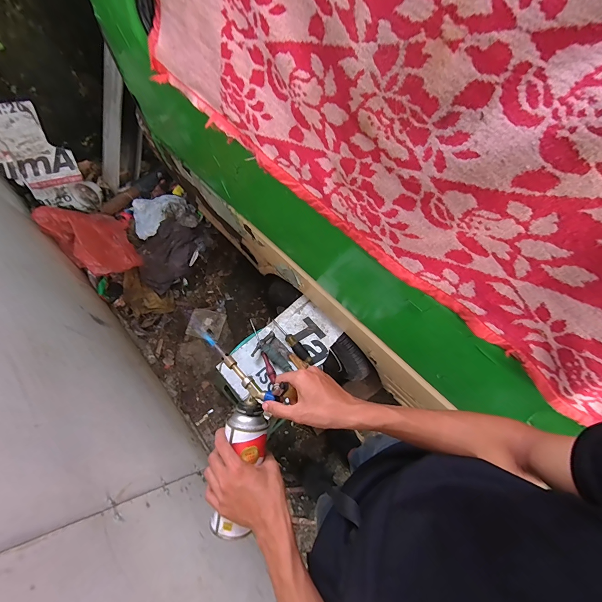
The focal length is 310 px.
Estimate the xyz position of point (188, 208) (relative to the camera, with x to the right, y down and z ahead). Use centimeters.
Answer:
(-56.5, -46.4, 155.1)

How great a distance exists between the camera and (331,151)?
500 mm

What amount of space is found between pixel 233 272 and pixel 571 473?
146.3 cm

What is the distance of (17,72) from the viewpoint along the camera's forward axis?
119.6 centimetres

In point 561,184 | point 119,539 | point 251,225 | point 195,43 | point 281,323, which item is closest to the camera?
point 561,184

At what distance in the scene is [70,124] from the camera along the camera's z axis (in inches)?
55.75

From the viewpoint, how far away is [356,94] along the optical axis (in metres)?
0.405

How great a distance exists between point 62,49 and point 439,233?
166.1 cm

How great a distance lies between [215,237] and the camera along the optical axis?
62.21 inches

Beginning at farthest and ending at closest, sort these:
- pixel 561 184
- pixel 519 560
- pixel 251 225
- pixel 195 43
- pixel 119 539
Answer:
pixel 251 225 > pixel 195 43 > pixel 119 539 > pixel 561 184 > pixel 519 560

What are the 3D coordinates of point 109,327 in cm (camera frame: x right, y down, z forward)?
(-72.4, 9.9, 117.1)

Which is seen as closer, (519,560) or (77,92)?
(519,560)

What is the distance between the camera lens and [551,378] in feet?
1.479

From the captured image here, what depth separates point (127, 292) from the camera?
1.452 m

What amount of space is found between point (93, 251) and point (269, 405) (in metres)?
1.177

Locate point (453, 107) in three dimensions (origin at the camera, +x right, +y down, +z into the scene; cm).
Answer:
(16.9, -21.5, 34.3)

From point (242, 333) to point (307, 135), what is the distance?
1123 millimetres

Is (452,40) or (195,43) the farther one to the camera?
(195,43)

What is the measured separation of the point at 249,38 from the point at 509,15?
1.222ft

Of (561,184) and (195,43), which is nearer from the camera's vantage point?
(561,184)

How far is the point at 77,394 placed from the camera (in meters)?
0.680

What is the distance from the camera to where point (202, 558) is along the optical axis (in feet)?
2.153

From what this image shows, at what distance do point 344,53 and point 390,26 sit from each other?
6.6 cm
